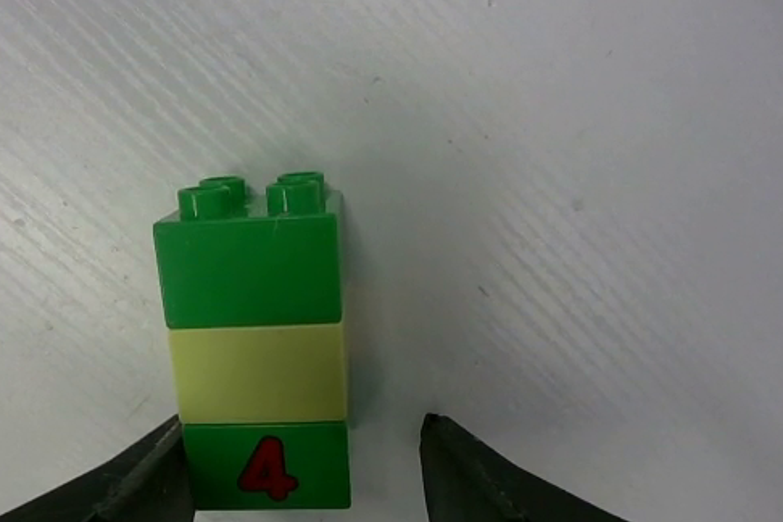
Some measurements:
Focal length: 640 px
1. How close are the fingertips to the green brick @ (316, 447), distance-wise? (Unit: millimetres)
32mm
